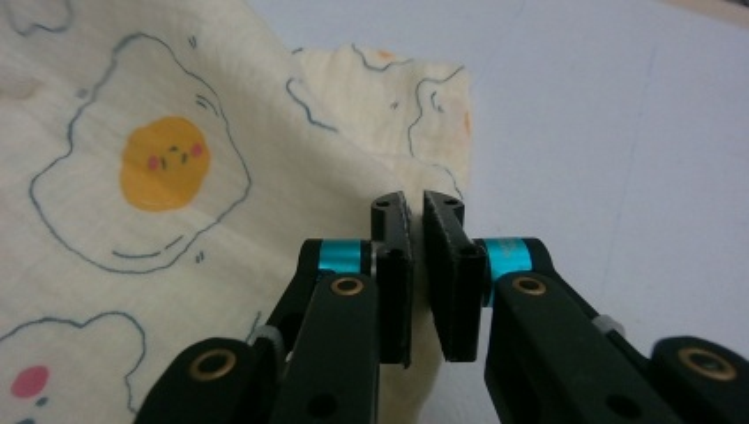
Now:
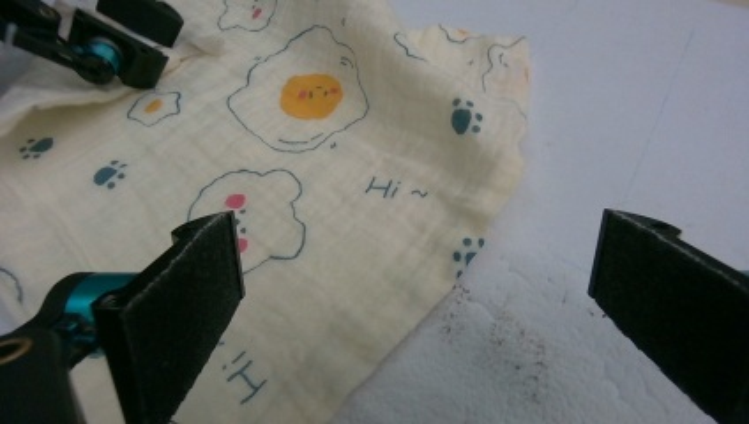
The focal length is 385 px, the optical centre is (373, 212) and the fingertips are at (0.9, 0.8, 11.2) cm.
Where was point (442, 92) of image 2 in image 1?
[362, 185]
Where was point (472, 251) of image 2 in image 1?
out of view
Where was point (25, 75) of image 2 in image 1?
out of view
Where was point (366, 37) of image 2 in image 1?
[239, 78]
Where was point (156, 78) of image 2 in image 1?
out of view
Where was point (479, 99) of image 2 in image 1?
[404, 170]
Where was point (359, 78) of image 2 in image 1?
[230, 134]
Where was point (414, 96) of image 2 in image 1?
[323, 183]
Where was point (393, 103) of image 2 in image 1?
[290, 183]
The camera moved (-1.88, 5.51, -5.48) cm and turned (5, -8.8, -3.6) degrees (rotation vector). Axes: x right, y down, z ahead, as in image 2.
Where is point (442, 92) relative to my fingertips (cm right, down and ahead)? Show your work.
Same point in image 1: (362, 185)
Lens distortion: small
Without the rotation = (362, 185) rotated by (-5, 8.8, 3.6) degrees = (422, 220)
Disparity in y = 220 - 92 = 128 px
Pixels from centre = 220 - 212 = 8 px
Depth = (focal length · move down - pixels from centre · move ahead) / disparity = (385 · 5.51 - 8 · (-5.48)) / 128 = (2121.35 - (-43.84)) / 128 = 2165.19 / 128 = 16.9 cm
Right of the camera = (x - centre x) · depth / focal length = (442 - 373) · 16.9 / 385 = 3.0 cm
Down from the camera = (y - centre y) · depth / focal length = (92 - 212) · 16.9 / 385 = -5.3 cm
Offset = (right, down, depth) - fingertips = (3.0, -5.3, 16.9) - (0.9, 0.8, 11.2) = (2.1, -6.1, 5.7) cm
Between the fingers? no
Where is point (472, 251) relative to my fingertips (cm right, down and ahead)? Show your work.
Same point in image 1: out of view, so can't triangulate
Estimated depth ≈ 14.8 cm
Right of the camera = (x - centre x) · depth / focal length = (472 - 373) · 14.8 / 385 = 3.8 cm
Down from the camera = (y - centre y) · depth / focal length = (251 - 212) · 14.8 / 385 = 1.5 cm
Offset = (right, down, depth) - fingertips = (3.8, 1.5, 14.8) - (0.9, 0.8, 11.2) = (2.9, 0.7, 3.6) cm
Between the fingers? no
